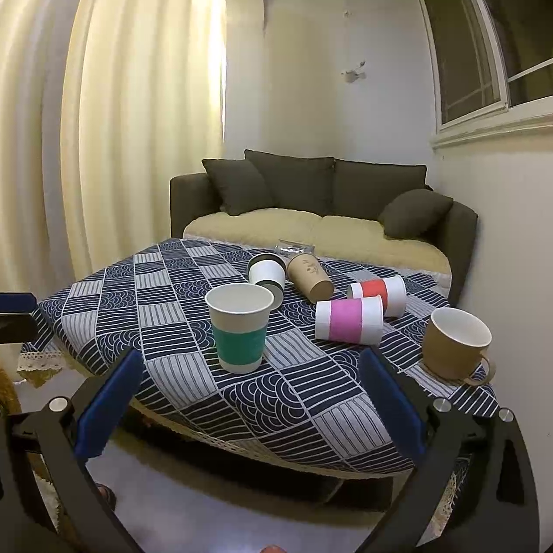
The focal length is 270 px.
Question: Would moving the gripper rightward in the image take it from the teal-banded cup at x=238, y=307 toward the brown mug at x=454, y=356?
Options: no | yes
Answer: yes

Question: If the robot pushed the brown mug sideways toward the teal-banded cup, would it push to the left or right, as seen by the camera?
Options: right | left
Answer: left

